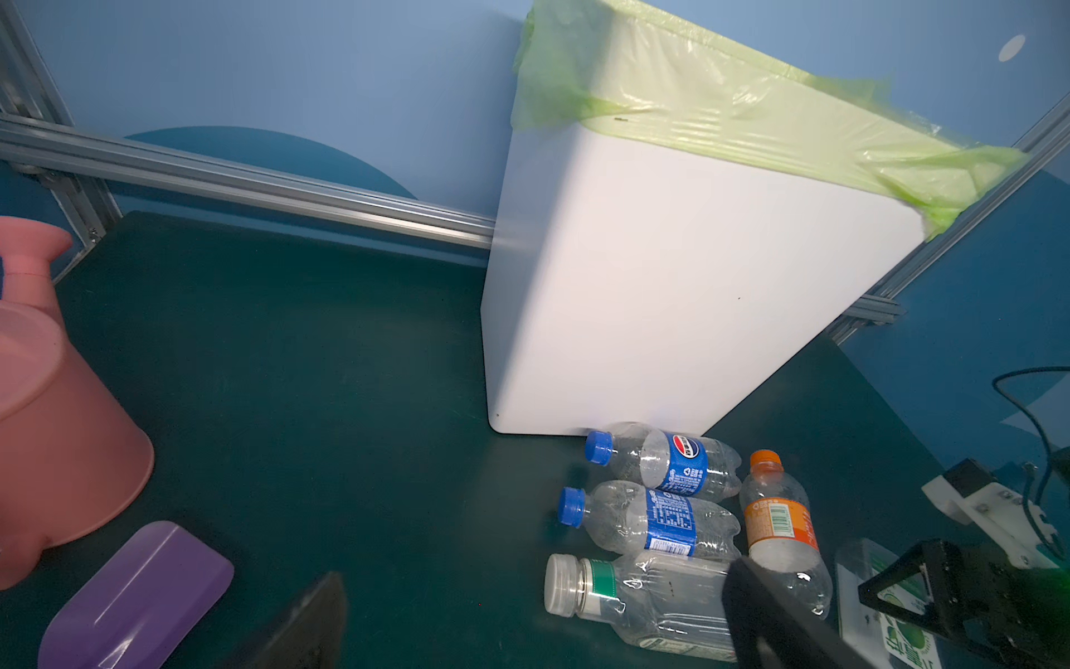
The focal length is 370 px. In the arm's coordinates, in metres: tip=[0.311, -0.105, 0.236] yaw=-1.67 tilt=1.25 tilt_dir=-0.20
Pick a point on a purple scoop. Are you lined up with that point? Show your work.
Purple scoop: at (138, 597)
Where the gripper would land if it went straight down: below the picture
Gap right in the picture: about -0.180 m
Gap up in the picture: about 0.036 m
Picture right, in the arm's axes = (cos(yaw), sin(yaw)) = (cos(-1.67), sin(-1.67)) = (-0.099, -0.995)
Picture up, in the arm's axes = (-sin(yaw), cos(yaw)) = (0.995, -0.099)
Move = gap right * picture right + gap up * picture up = -0.180 * (-0.099, -0.995) + 0.036 * (0.995, -0.099) = (0.054, 0.176) m
New position = tip + move = (0.311, -0.105) + (0.054, 0.176) = (0.365, 0.071) m
Length of the move = sqrt(0.054^2 + 0.176^2) = 0.184 m
Lined up (within 0.02 m)? 0.184 >= 0.02, so no
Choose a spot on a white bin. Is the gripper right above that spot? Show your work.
White bin: at (666, 290)
Where the gripper would land if it went straight down: below the picture
Gap right in the picture: about 0.115 m
Gap up in the picture: about 0.190 m
Picture right, in the arm's axes = (cos(yaw), sin(yaw)) = (cos(-1.67), sin(-1.67)) = (-0.099, -0.995)
Picture up, in the arm's axes = (-sin(yaw), cos(yaw)) = (0.995, -0.099)
Move = gap right * picture right + gap up * picture up = 0.115 * (-0.099, -0.995) + 0.190 * (0.995, -0.099) = (0.178, -0.133) m
New position = tip + move = (0.311, -0.105) + (0.178, -0.133) = (0.489, -0.238) m
Length of the move = sqrt(0.178^2 + (-0.133)^2) = 0.222 m
Lined up (within 0.02 m)? 0.222 >= 0.02, so no
